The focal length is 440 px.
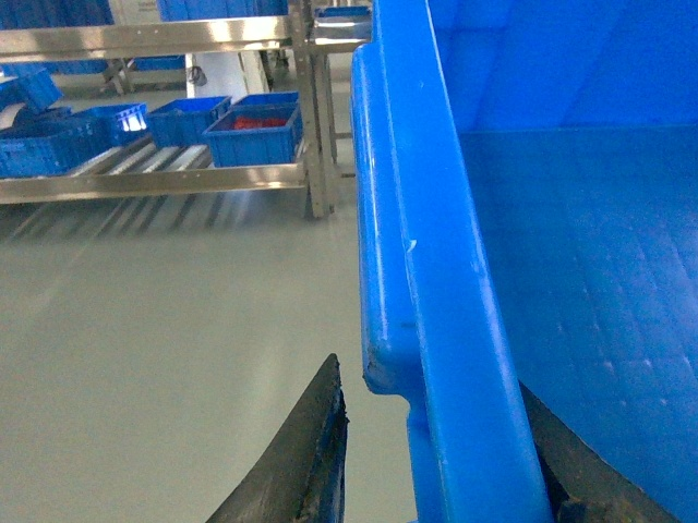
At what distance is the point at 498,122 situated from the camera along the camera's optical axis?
298 mm

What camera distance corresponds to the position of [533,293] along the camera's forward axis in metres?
0.25

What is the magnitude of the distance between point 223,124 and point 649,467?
76.28 inches

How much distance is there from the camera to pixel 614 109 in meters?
0.30

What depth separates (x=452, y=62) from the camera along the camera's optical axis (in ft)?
0.80

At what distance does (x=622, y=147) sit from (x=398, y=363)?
304 millimetres

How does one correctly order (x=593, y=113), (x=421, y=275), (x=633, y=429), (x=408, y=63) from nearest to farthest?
(x=421, y=275) < (x=408, y=63) < (x=633, y=429) < (x=593, y=113)

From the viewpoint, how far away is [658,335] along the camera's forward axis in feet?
0.79

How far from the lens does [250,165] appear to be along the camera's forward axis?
1.71 meters

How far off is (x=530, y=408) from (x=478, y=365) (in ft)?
0.06

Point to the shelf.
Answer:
[152,179]

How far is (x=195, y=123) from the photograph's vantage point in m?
2.06

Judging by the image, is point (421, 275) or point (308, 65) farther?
point (308, 65)

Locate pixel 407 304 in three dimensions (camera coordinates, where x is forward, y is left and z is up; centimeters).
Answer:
(8.0, -0.9, -0.6)

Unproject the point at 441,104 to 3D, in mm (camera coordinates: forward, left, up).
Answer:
(100, -19, 38)

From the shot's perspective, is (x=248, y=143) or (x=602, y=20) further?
(x=248, y=143)

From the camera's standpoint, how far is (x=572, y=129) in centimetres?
30.7
